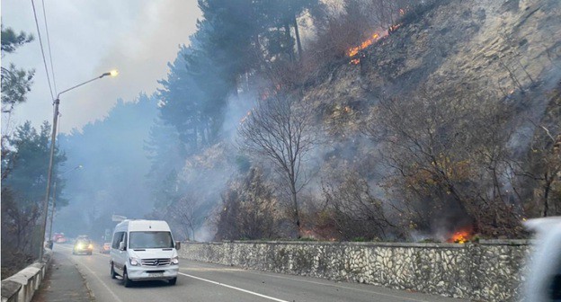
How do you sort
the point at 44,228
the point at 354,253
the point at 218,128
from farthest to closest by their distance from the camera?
the point at 218,128, the point at 44,228, the point at 354,253

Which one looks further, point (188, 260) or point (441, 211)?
point (188, 260)

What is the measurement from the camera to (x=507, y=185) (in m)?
17.3

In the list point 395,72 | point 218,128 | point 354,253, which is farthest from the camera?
point 218,128

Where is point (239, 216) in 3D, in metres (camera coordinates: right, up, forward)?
(-3.06, -4.88, 30.27)

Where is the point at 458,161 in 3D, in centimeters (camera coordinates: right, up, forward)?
(777, -45, 1761)

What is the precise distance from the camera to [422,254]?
13.0 metres

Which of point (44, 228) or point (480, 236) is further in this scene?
point (44, 228)

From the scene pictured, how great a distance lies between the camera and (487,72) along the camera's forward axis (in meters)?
23.7

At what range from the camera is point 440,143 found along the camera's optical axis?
17.3 m

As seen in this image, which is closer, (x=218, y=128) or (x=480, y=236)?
(x=480, y=236)

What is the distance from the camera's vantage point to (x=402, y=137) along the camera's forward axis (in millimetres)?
18922

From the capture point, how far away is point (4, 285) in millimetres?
8234

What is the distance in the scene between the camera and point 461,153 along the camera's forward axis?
17.9m

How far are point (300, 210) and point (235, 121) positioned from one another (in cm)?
2598

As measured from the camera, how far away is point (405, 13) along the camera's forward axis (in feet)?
110

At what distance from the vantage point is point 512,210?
43.8 ft

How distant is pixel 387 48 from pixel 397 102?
12745 mm

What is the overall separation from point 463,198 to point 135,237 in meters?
12.5

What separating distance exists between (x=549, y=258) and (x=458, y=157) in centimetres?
1580

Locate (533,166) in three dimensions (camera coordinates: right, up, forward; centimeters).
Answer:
(946, -59, 1512)

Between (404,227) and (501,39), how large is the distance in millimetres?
14211

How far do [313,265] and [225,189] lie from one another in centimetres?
2613
